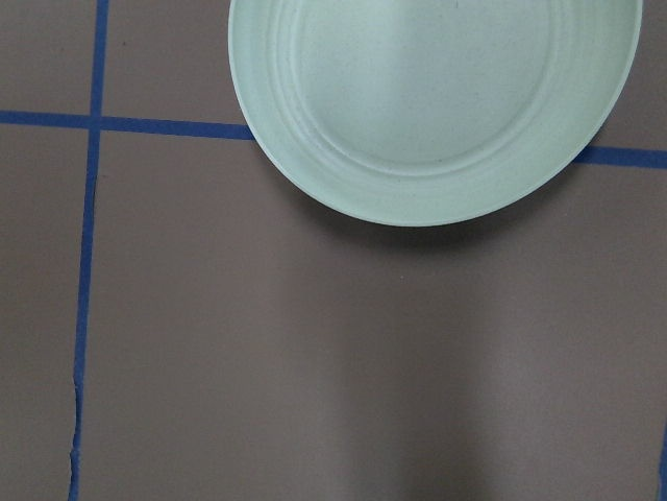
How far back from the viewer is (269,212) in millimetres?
333

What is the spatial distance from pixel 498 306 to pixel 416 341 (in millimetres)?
57

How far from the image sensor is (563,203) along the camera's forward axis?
288 millimetres

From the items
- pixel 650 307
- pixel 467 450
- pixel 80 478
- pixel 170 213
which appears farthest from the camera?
pixel 80 478

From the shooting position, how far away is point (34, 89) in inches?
14.64

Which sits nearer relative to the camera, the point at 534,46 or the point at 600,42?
the point at 600,42

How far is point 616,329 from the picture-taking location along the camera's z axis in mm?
286

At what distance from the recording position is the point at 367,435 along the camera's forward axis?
0.327 meters

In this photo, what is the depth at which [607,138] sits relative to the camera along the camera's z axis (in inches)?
11.06

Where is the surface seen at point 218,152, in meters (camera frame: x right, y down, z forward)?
(-0.081, -0.068, 0.339)

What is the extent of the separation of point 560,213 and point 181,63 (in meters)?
0.273

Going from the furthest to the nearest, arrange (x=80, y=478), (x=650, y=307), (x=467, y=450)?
(x=80, y=478), (x=467, y=450), (x=650, y=307)

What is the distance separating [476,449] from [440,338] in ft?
0.246

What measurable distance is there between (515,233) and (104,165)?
29.6 cm

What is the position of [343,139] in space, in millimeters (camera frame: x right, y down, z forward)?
(6, -70, 309)

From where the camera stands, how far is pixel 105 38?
355mm

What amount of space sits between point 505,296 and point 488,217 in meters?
0.051

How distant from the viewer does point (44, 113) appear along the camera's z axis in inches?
14.62

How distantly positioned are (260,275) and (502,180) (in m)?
0.171

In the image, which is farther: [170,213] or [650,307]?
[170,213]

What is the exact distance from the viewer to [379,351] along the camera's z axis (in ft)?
1.052

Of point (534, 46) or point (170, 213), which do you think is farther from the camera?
point (170, 213)

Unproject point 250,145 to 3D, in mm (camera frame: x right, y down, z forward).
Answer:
(-58, -71, 333)
